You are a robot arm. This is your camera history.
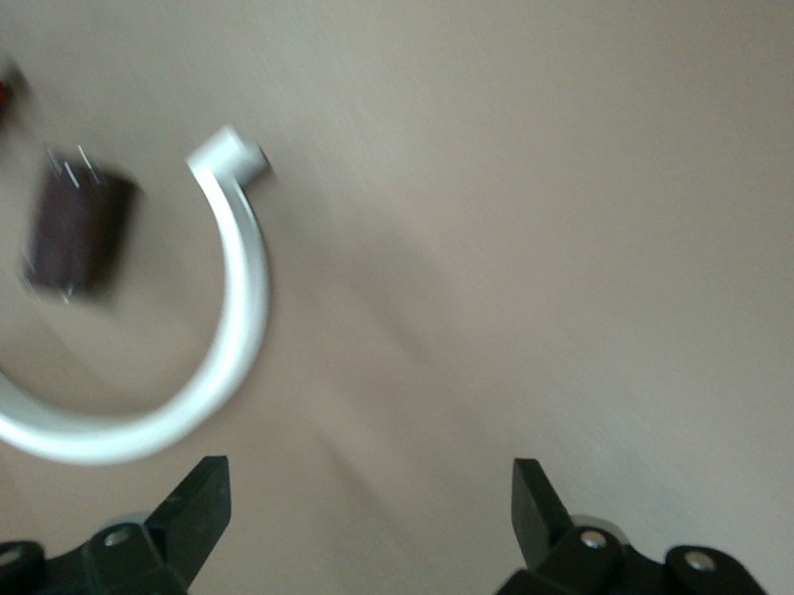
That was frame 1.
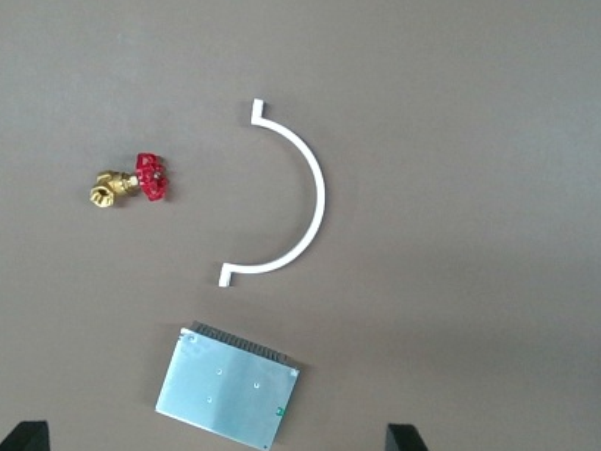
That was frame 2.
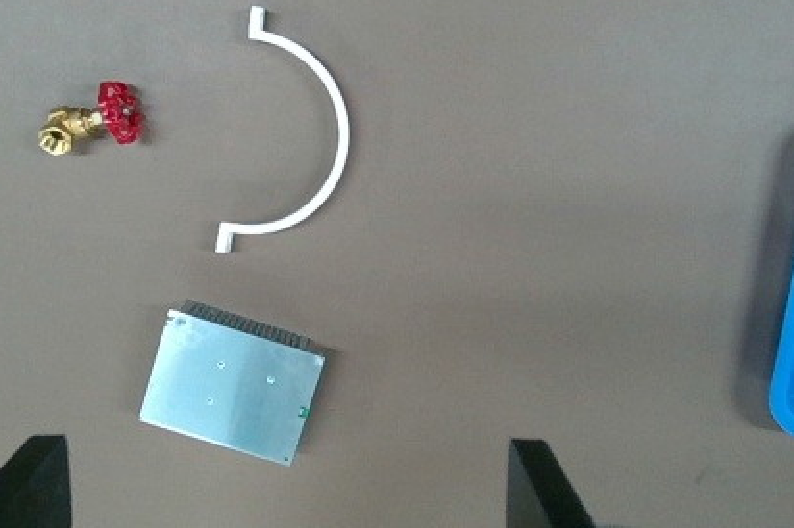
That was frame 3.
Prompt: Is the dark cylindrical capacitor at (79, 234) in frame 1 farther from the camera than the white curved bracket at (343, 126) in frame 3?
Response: no

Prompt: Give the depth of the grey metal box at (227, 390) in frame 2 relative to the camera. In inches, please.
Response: about 23.6 in

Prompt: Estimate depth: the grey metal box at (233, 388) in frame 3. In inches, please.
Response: about 23.5 in

